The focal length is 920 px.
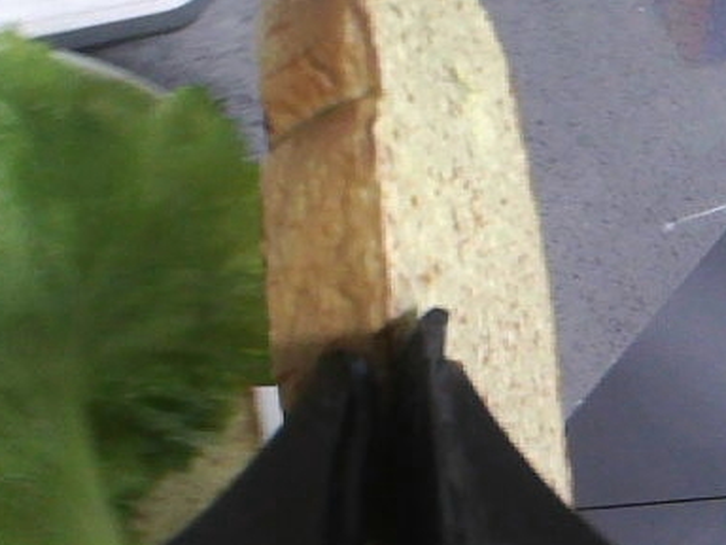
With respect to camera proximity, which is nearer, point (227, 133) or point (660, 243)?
point (227, 133)

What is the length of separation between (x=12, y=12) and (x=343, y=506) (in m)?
0.205

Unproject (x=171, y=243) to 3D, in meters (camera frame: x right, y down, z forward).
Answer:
(-0.044, -0.007, 0.215)

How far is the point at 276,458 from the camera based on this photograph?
93 millimetres

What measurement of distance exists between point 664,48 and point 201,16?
370mm

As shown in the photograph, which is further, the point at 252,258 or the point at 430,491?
the point at 252,258

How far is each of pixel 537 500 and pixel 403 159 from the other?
59mm

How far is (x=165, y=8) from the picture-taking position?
11.27 inches

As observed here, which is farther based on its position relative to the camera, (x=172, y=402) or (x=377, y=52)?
(x=172, y=402)

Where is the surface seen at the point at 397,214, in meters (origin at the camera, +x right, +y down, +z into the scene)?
(0.005, -0.008, 0.127)

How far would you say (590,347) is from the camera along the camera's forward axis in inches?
16.67

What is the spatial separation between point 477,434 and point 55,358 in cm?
12.2

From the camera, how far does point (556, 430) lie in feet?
0.563

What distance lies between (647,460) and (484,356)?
81.9cm

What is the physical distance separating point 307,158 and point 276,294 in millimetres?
20

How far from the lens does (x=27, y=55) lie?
0.214 m

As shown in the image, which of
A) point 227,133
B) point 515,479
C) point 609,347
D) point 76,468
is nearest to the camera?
point 515,479

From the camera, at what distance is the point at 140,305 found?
0.208 meters

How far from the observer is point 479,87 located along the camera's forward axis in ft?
0.524

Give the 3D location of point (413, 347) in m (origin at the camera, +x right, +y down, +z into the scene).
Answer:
(0.007, 0.010, 0.122)

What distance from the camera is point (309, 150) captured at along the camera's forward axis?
0.131m

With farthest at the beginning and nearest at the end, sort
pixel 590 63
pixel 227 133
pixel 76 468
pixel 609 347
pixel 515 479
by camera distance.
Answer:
pixel 590 63, pixel 609 347, pixel 227 133, pixel 76 468, pixel 515 479

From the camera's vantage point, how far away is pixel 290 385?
13.0cm
